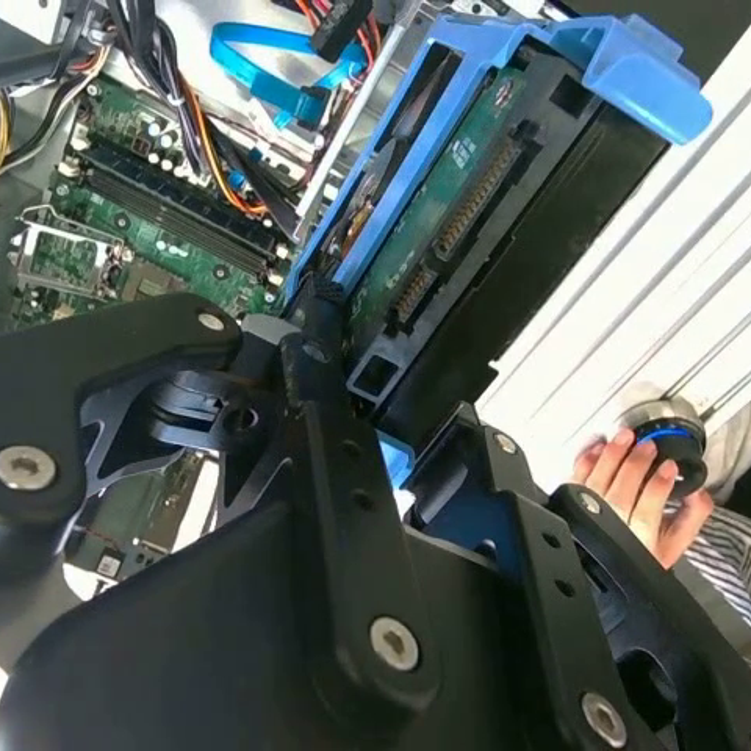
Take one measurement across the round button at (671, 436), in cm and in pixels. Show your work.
True size ≈ 7.3 cm
Edges: (646, 401), (704, 482)
Size in the image = √((704 - 646)² + (482 - 401)²) = 100 px
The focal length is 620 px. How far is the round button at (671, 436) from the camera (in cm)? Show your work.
Distance from the camera = focal length · true size / size in the image = 620 · 7.3 / 100 = 45.3 cm
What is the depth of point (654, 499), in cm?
45.7
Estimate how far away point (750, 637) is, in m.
0.714
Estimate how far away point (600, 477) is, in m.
0.486
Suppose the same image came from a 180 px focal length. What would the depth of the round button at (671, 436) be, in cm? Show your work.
Distance from the camera = focal length · true size / size in the image = 180 · 7.3 / 100 = 13.1 cm
